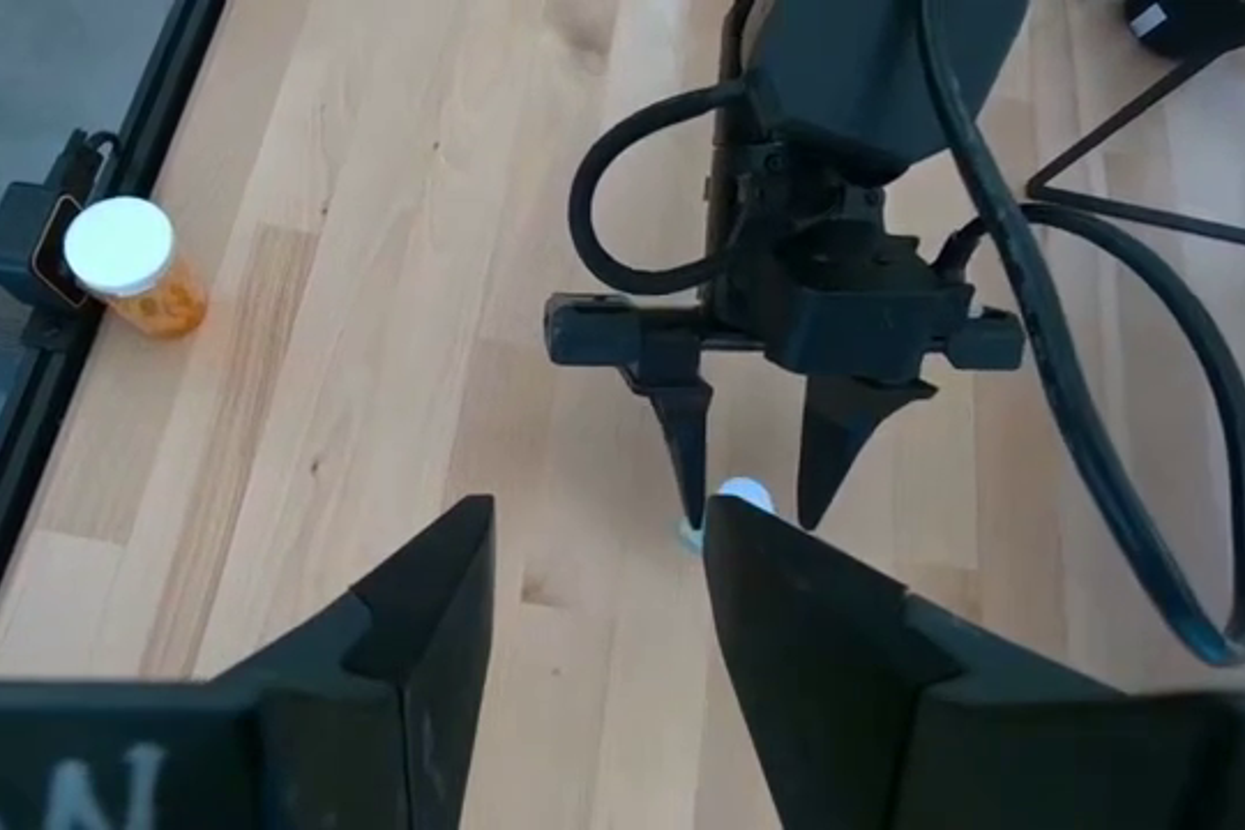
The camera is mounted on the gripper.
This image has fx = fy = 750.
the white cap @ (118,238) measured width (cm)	4.6
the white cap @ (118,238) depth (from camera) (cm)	32.8
